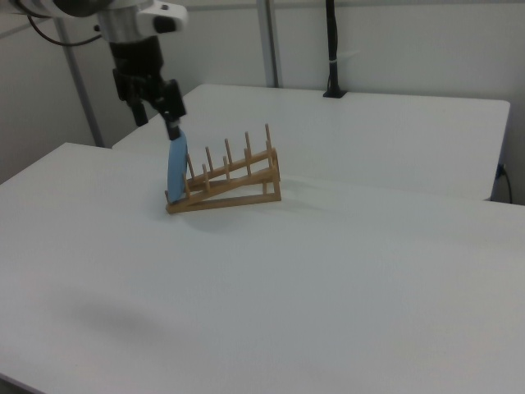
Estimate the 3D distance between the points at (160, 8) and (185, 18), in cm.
3.9
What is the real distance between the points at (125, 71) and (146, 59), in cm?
3.9
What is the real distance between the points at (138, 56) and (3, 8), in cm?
18.5
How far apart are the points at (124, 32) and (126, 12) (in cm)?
2.8
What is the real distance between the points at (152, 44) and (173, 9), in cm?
6.1
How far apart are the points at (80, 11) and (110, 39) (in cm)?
9.5
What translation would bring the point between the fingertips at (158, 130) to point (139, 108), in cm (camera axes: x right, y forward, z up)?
-3.6, 0.8, 4.0
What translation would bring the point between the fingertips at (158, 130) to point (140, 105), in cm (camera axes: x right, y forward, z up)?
-3.3, 0.9, 4.6
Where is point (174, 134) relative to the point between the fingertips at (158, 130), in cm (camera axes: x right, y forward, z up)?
3.5, -4.4, -1.1
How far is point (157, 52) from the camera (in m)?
0.769
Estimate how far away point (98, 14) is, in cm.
71.8
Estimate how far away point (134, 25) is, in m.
0.718
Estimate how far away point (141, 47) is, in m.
0.744
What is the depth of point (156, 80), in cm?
78.1
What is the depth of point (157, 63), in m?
0.775
